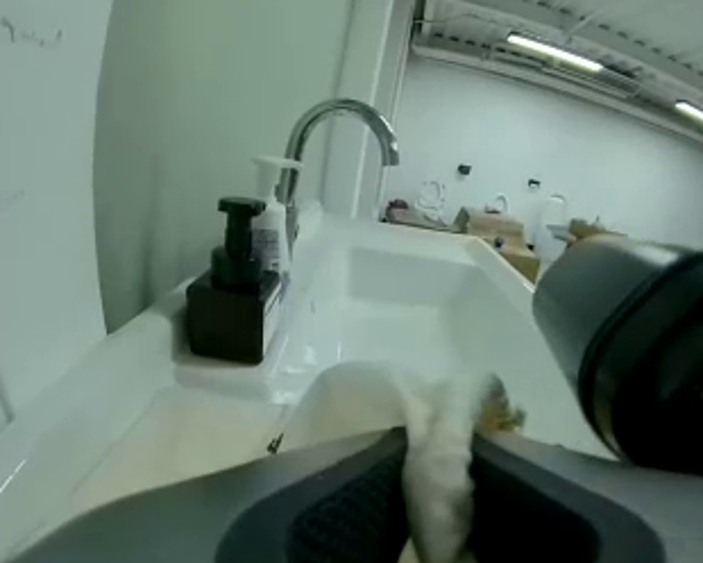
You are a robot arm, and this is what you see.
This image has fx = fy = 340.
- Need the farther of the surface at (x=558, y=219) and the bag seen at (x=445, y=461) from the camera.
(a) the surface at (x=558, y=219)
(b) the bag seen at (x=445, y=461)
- (a)
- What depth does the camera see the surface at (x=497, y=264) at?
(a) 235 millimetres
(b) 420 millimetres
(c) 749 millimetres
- (c)
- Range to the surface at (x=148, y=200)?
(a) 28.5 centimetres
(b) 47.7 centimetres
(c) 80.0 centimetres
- (b)
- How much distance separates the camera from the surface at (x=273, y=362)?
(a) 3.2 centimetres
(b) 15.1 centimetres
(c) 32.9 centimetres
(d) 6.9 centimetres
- (c)
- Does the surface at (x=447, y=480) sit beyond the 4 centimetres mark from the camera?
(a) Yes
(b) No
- (a)
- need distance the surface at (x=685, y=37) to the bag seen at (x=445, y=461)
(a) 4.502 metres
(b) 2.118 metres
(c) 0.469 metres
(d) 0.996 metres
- (a)
